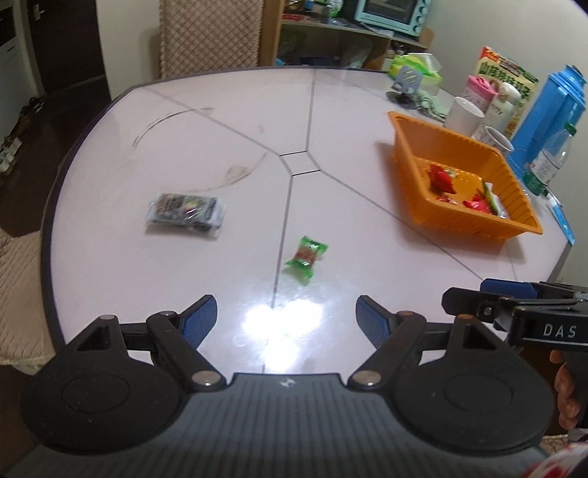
(1) The toaster oven near 389,16 is how far from the camera, in centimeters?
Solution: 99.7
(2) how much further is the pink bottle near 480,86 than the green-wrapped candy near 307,254 from the cam
Answer in centimeters.
Solution: 21.3
(3) In the actual world, the pink bottle near 480,86 is how far from the green-wrapped candy near 307,254, in centimeters?
Solution: 65.0
(4) Check whether the surface at 507,132 lies at a greater depth than the surface at 365,237. Answer yes or no.
Solution: yes
(5) Please report the distance between the lens and the surface at 382,80. Answer in centimeters.
Solution: 67.7
(6) Is it the case that the surface at 146,111 lies farther from the camera than the surface at 56,187? Answer yes or no.
Solution: yes
(7) What's the depth of the surface at 247,304 in this frame, in centimeters?
Solution: 26.0
